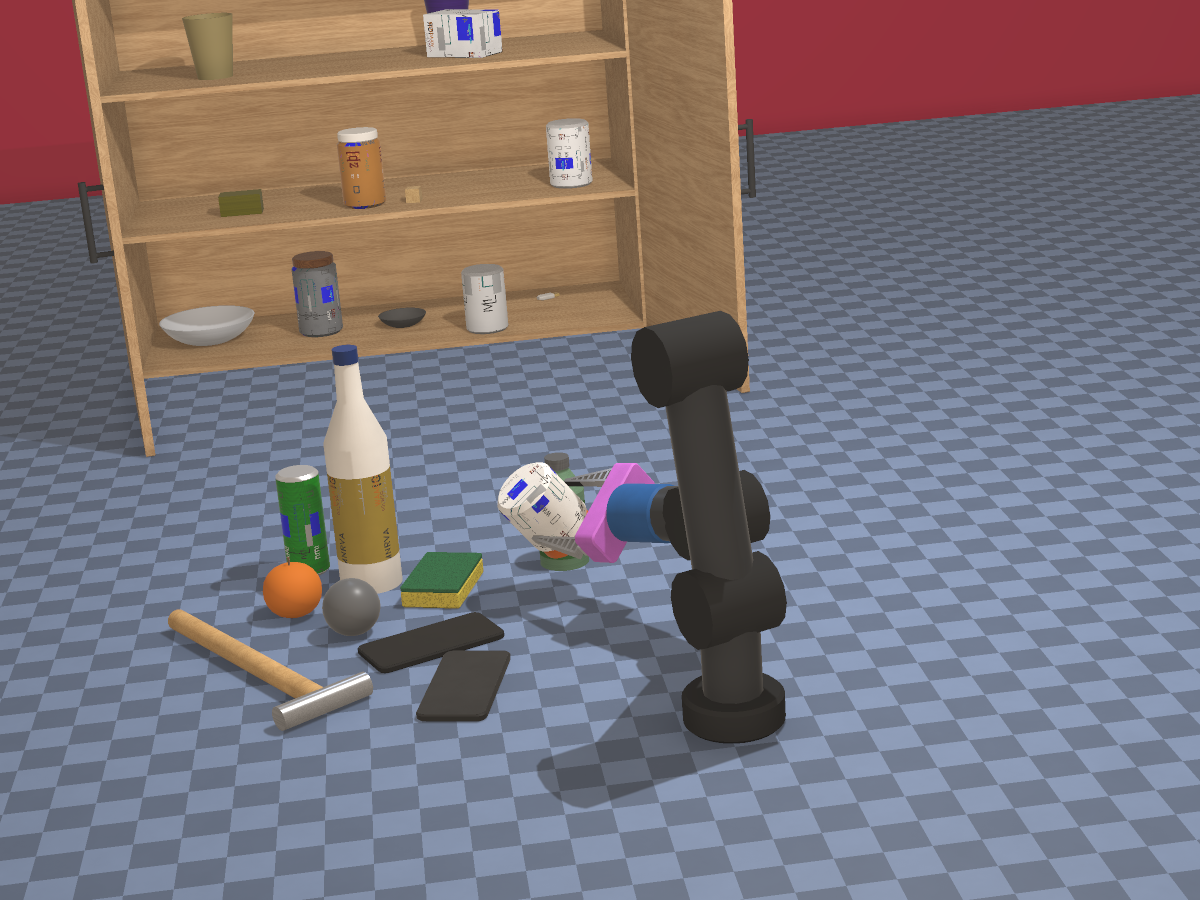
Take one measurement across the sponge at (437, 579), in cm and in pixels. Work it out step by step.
Physical size ≈ 8.5 cm
Opposite edges: (406, 579), (477, 580)
Size in the image = √((477 - 406)² + (580 - 579)²) = 71 px
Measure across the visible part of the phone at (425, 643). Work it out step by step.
Physical size ≈ 15.7 cm
Opposite edges: (367, 661), (494, 623)
Size in the image = √((494 - 367)² + (661 - 623)²) = 133 px
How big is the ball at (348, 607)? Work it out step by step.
Physical size ≈ 6.6 cm
Opposite edges: (322, 607), (380, 607)
Size in the image = 380 - 322 = 58 px
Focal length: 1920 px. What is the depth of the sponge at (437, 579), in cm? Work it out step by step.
Depth = focal length · physical size / size in the image = 1920 · 8.5 / 71 = 229.9 cm
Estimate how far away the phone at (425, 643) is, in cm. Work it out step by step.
Depth = focal length · physical size / size in the image = 1920 · 15.7 / 133 = 226.6 cm
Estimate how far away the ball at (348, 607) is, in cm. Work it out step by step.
Depth = focal length · physical size / size in the image = 1920 · 6.6 / 58 = 218.5 cm
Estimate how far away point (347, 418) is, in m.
2.276
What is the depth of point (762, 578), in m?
1.893
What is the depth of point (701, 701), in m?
1.930
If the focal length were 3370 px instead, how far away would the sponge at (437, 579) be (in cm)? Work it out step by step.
Depth = focal length · physical size / size in the image = 3370 · 8.5 / 71 = 403.5 cm
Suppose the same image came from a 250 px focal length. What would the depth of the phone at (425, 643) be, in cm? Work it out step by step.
Depth = focal length · physical size / size in the image = 250 · 15.7 / 133 = 29.5 cm
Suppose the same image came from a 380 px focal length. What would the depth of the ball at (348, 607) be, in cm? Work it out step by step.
Depth = focal length · physical size / size in the image = 380 · 6.6 / 58 = 43.2 cm
